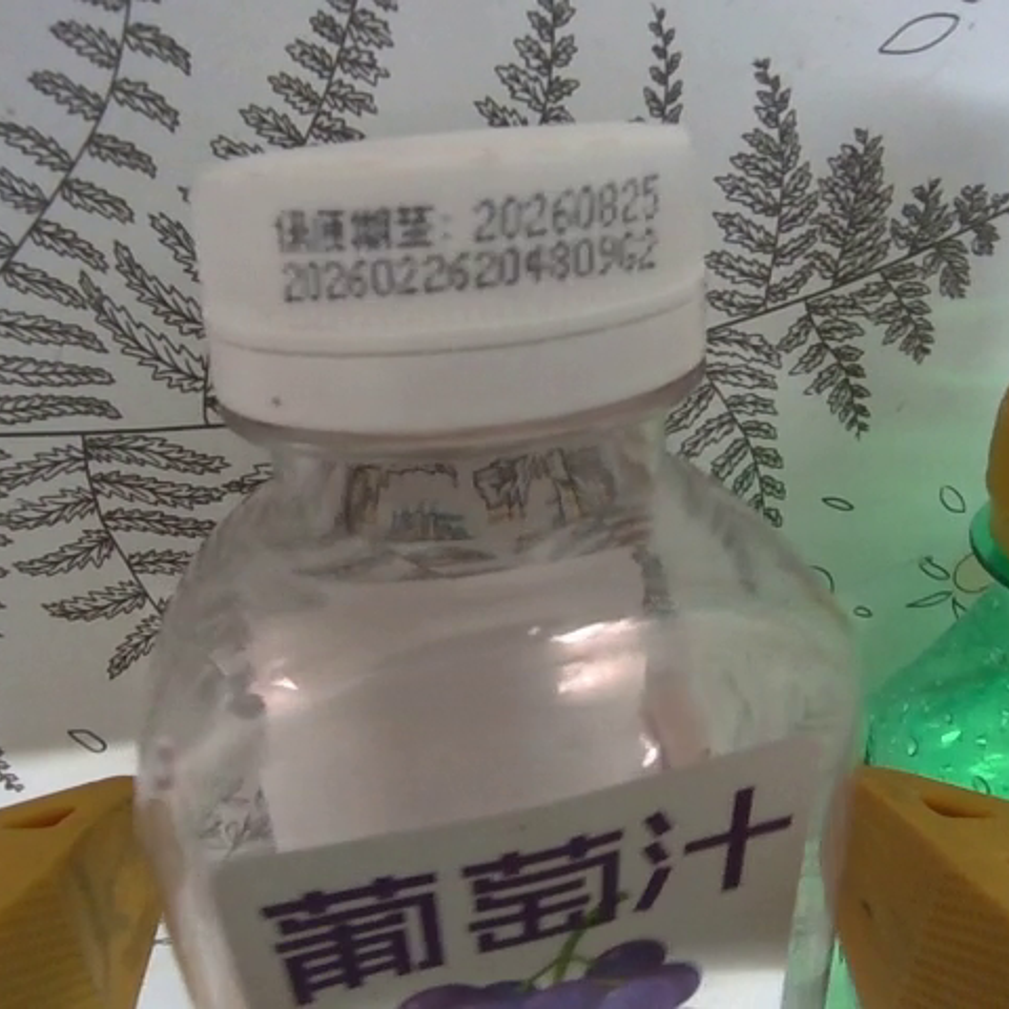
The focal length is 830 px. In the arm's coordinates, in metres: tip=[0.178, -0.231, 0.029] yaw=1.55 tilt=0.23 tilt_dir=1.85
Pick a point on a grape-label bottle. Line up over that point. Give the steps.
Grape-label bottle: pixel (497, 740)
Where the gripper would land: (493, 813)
Error right in the image ≈ -0.004 m
Error up in the image ≈ 0.027 m
Image right, in the arm's axes = (cos(yaw), sin(yaw)) = (cos(1.55), sin(1.55)) = (0.021, 1.000)
Image up, in the arm's axes = (-sin(yaw), cos(yaw)) = (-1.000, 0.021)
Move = error right * image right + error up * image up = -0.004 * (0.021, 1.000) + 0.027 * (-1.000, 0.021) = (-0.027, -0.003) m
Target = tip + move = (0.178, -0.231) + (-0.027, -0.003) = (0.151, -0.234) m
Distance to move = sqrt((-0.027)^2 + (-0.003)^2) = 0.027 m
Already lined up (within 0.02 m)? 0.027 >= 0.02, so no
